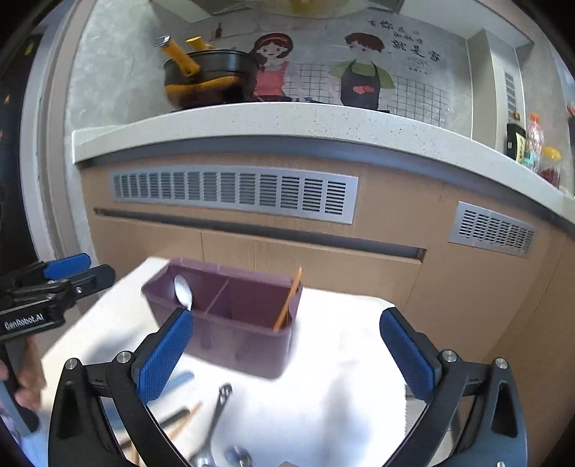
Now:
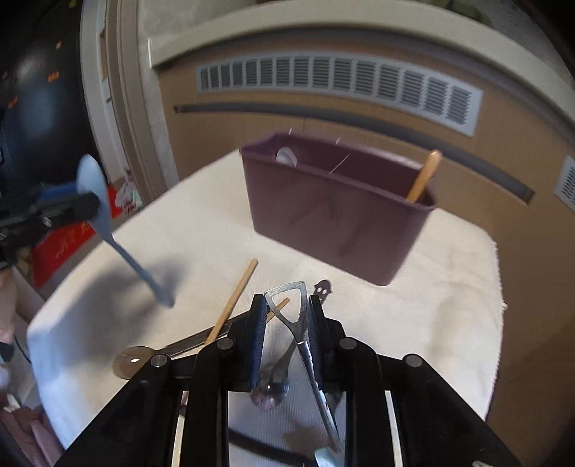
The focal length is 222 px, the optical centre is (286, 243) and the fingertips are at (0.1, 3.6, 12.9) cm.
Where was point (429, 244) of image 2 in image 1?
[322, 330]
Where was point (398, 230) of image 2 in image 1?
[272, 346]
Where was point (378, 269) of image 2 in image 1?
[268, 369]
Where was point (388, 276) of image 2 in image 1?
[277, 373]
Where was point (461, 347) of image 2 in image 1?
[351, 419]
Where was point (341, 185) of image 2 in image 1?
[215, 324]
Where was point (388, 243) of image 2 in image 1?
[269, 354]
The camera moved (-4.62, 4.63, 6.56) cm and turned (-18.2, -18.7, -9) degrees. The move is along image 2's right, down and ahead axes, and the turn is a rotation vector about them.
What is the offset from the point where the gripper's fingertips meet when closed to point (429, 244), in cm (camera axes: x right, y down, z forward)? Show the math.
Same point in image 1: (322, 330)
Lens distortion: too large to triangulate
Depth by eye ≈ 24.2 cm
Right of the camera ≈ 18.5 cm
Down from the camera ≈ 0.1 cm
Offset = (right, down, depth) - fingertips = (18.5, 0.1, 24.2) - (0.1, 3.6, 12.9) = (18.4, -3.5, 11.3) cm
Would the fingertips close on that exact spot? no
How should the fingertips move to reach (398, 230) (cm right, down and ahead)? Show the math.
Same point in image 1: (272, 346)
Lens distortion: too large to triangulate
Depth by eye ≈ 15.4 cm
Right of the camera ≈ 8.5 cm
Down from the camera ≈ -1.0 cm
Offset = (right, down, depth) - fingertips = (8.5, -1.0, 15.4) - (0.1, 3.6, 12.9) = (8.4, -4.6, 2.5) cm
Would the fingertips close on that exact spot? no
